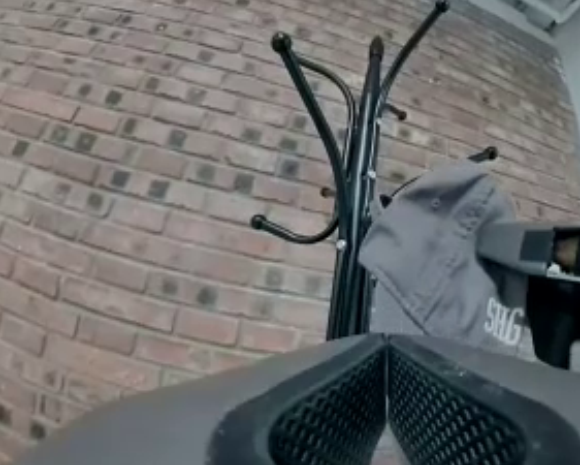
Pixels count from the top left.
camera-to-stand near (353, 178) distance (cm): 39
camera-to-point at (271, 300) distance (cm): 62
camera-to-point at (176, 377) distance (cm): 58
